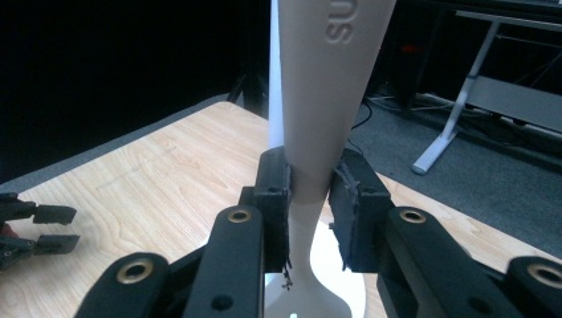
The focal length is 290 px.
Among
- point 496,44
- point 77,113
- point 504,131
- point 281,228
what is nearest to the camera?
point 281,228

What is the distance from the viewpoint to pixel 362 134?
1.685 meters

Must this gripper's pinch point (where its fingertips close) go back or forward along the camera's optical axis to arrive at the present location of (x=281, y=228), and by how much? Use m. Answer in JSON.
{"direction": "back", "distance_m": 0.035}

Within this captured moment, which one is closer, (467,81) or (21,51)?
(21,51)

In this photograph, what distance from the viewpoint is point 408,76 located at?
1.740m

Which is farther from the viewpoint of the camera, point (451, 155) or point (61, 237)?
point (451, 155)

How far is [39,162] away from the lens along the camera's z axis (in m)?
1.176

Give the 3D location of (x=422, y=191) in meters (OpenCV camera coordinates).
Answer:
(0.654, 0.152, 1.326)

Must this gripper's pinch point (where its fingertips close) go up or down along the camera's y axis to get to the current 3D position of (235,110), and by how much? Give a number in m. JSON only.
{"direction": "up", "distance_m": 0.117}

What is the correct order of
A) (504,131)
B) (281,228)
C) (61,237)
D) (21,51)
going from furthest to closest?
1. (504,131)
2. (21,51)
3. (61,237)
4. (281,228)

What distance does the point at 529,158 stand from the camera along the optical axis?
59.80 inches

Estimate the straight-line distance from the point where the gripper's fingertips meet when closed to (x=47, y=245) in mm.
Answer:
370

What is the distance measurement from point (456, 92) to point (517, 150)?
1.685 ft

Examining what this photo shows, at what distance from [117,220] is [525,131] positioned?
2.157 meters

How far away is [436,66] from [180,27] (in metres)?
1.578

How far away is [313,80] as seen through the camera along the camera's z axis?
0.065 m

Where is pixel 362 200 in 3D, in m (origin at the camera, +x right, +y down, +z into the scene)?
(0.021, 0.011, 0.073)

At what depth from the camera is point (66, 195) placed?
45.1cm

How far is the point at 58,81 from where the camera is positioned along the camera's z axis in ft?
3.606

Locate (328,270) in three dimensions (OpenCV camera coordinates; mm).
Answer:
(57, 135, 345)

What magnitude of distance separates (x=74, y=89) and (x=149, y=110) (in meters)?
0.333

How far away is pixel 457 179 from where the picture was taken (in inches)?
54.65

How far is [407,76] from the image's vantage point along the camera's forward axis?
1757mm

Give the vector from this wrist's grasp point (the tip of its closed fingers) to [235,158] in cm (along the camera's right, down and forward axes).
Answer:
(-9.2, -0.7, 41.7)

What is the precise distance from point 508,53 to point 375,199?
6.197 ft

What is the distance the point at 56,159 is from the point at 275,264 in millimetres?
1486
